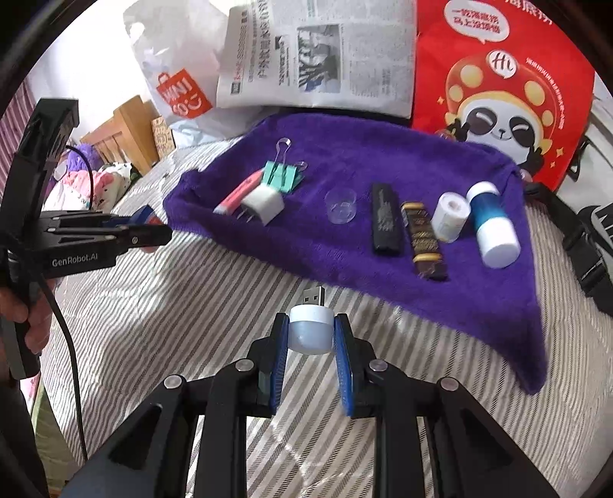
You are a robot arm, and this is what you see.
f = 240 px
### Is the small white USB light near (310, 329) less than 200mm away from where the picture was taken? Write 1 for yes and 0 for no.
1

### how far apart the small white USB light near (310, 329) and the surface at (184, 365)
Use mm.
119mm

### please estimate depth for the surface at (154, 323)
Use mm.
175mm

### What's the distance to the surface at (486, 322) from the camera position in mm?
113mm

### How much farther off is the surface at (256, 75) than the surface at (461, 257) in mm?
81mm

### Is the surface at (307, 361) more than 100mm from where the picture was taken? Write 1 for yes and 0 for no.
1

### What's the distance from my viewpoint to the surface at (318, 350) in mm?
111mm

